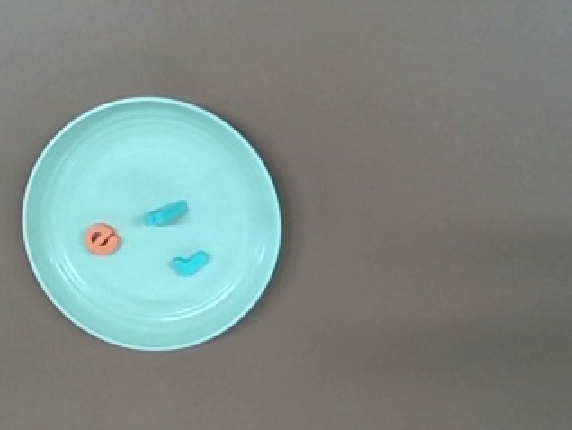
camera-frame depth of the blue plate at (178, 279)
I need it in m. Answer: approximately 0.559 metres
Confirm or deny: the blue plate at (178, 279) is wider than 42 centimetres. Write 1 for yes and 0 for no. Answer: 0
